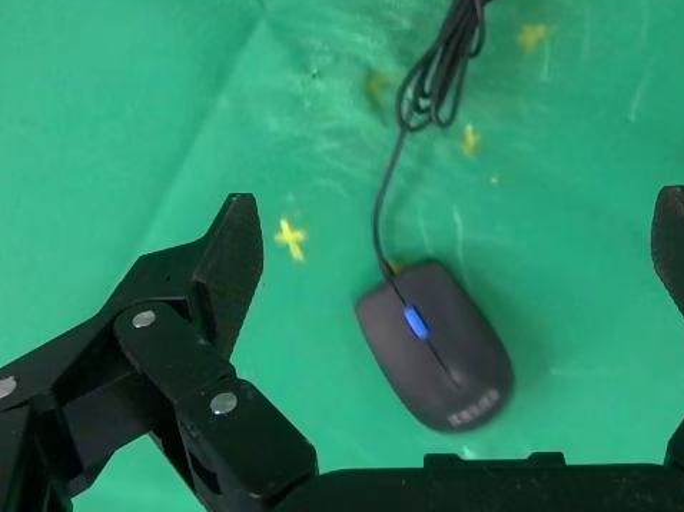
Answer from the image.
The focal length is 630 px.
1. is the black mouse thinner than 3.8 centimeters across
no
